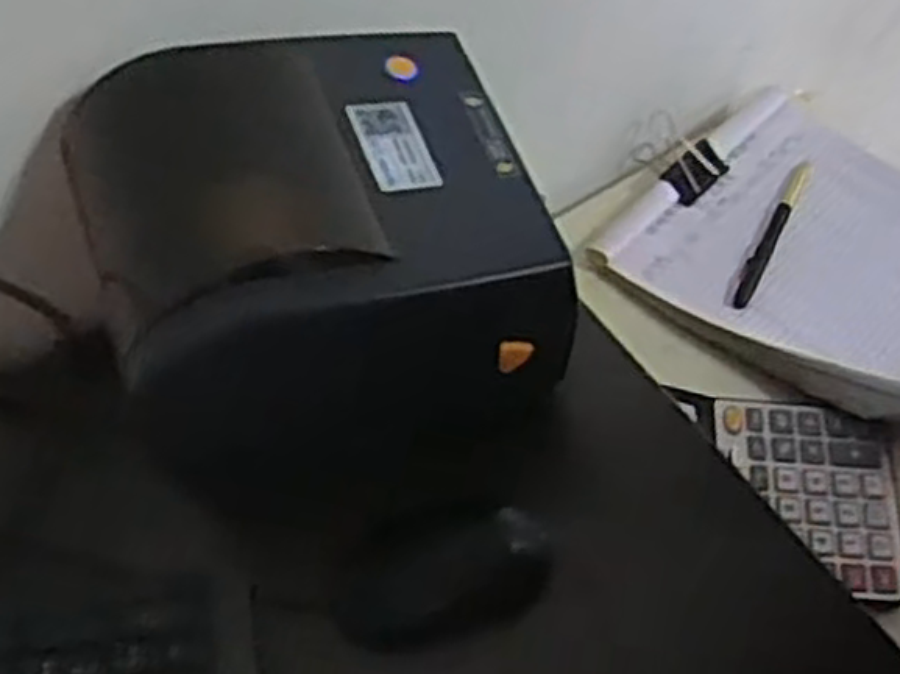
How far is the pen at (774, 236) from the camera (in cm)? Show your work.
Edge pixels: (804, 162), (735, 309)
True size across the view: about 12.1 cm
Size in the image = sqrt((804 - 735)^2 + (309 - 162)^2) = 162 px
Focal length: about 1160 px
Distance from the camera = focal length * true size / size in the image = 1160 * 12.1 / 162 = 86.6 cm
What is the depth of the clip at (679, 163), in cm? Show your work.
Edge pixels: (640, 120), (713, 186)
True size across the view: about 7.6 cm
Size in the image = sqrt((713 - 640)^2 + (186 - 120)^2) = 98 px
Distance from the camera = focal length * true size / size in the image = 1160 * 7.6 / 98 = 90.0 cm
